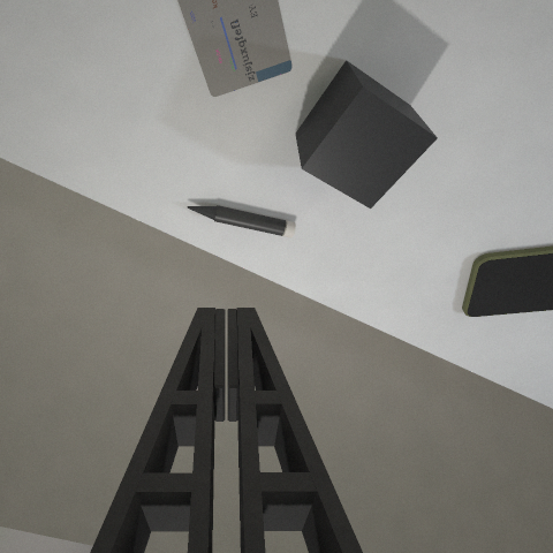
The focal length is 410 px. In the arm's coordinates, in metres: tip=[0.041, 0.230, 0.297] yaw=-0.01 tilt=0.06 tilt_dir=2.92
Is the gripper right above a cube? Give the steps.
Cube: pixel (361, 136)
Going straight down, the gripper lands at: (244, 85)
Offset right in the picture ≈ 0.065 m
Offset up in the picture ≈ -0.011 m
Picture right, in the arm's axes = (cos(yaw), sin(yaw)) = (cos(-0.01), sin(-0.01)) = (1.000, -0.010)
Picture up, in the arm's axes = (-sin(yaw), cos(yaw)) = (0.010, 1.000)
Move = offset right × picture right + offset up × picture up = 0.065 × (1.000, -0.010) + (-0.011) × (0.010, 1.000) = (0.065, -0.012) m
Target = tip + move = (0.041, 0.230) + (0.065, -0.012) = (0.106, 0.218) m
Length of the move = √(0.065² + (-0.012)²) = 0.066 m
Lined up (within 0.02 m)? 0.066 ≥ 0.02, so no
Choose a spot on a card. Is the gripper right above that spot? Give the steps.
Card: pixel (236, 42)
Going straight down, the gripper lands at: (244, 85)
Offset right in the picture ≈ -0.006 m
Offset up in the picture ≈ 0.024 m
Picture right, in the arm's axes = (cos(yaw), sin(yaw)) = (cos(-0.01), sin(-0.01)) = (1.000, -0.010)
Picture up, in the arm's axes = (-sin(yaw), cos(yaw)) = (0.010, 1.000)
Move = offset right × picture right + offset up × picture up = -0.006 × (1.000, -0.010) + 0.024 × (0.010, 1.000) = (-0.006, 0.024) m
Target = tip + move = (0.041, 0.230) + (-0.006, 0.024) = (0.035, 0.254) m
Length of the move = √((-0.006)² + 0.024²) = 0.025 m
Lined up (within 0.02 m)? 0.025 ≥ 0.02, so no
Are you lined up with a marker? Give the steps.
Marker: pixel (247, 220)
Going straight down, the gripper lands at: (244, 85)
Offset right in the picture ≈ 0.004 m
Offset up in the picture ≈ -0.095 m
Picture right, in the arm's axes = (cos(yaw), sin(yaw)) = (cos(-0.01), sin(-0.01)) = (1.000, -0.010)
Picture up, in the arm's axes = (-sin(yaw), cos(yaw)) = (0.010, 1.000)
Move = offset right × picture right + offset up × picture up = 0.004 × (1.000, -0.010) + (-0.095) × (0.010, 1.000) = (0.003, -0.095) m
Target = tip + move = (0.041, 0.230) + (0.003, -0.095) = (0.044, 0.135) m
Length of the move = √(0.003² + (-0.095)²) = 0.095 m
Lined up (within 0.02 m)? 0.095 ≥ 0.02, so no
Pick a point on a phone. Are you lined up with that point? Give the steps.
Phone: pixel (532, 280)
Going straight down, the gripper lands at: (244, 85)
Offset right in the picture ≈ 0.246 m
Offset up in the picture ≈ -0.149 m
Picture right, in the arm's axes = (cos(yaw), sin(yaw)) = (cos(-0.01), sin(-0.01)) = (1.000, -0.010)
Picture up, in the arm's axes = (-sin(yaw), cos(yaw)) = (0.010, 1.000)
Move = offset right × picture right + offset up × picture up = 0.246 × (1.000, -0.010) + (-0.149) × (0.010, 1.000) = (0.245, -0.151) m
Target = tip + move = (0.041, 0.230) + (0.245, -0.151) = (0.286, 0.079) m
Length of the move = √(0.245² + (-0.151)²) = 0.288 m
Lined up (within 0.02 m)? 0.288 ≥ 0.02, so no
